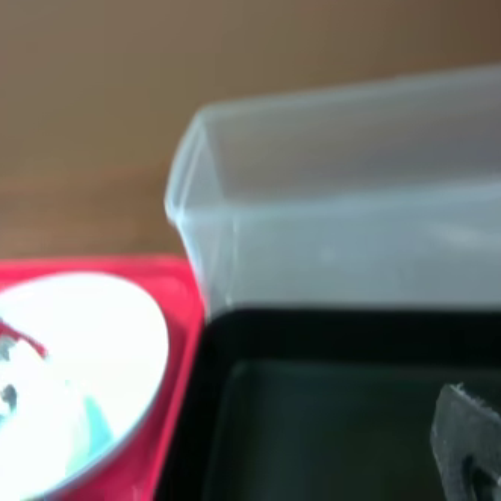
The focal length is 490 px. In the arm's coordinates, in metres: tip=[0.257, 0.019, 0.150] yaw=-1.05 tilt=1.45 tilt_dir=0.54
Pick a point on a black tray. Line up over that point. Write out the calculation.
Black tray: pixel (353, 395)
Where the gripper would land: below the picture
Error right in the picture ~ 0.060 m
Error up in the picture ~ 0.123 m
Picture right, in the arm's axes = (cos(yaw), sin(yaw)) = (cos(-1.05), sin(-1.05)) = (0.498, -0.867)
Picture up, in the arm's axes = (-sin(yaw), cos(yaw)) = (0.867, 0.498)
Move = error right * picture right + error up * picture up = 0.060 * (0.498, -0.867) + 0.123 * (0.867, 0.498) = (0.137, 0.009) m
Target = tip + move = (0.257, 0.019) + (0.137, 0.009) = (0.394, 0.028) m
Distance to move = sqrt(0.137**2 + 0.009**2) = 0.137 m
Lined up before moving (within 0.02 m)? 0.137 >= 0.02, so no
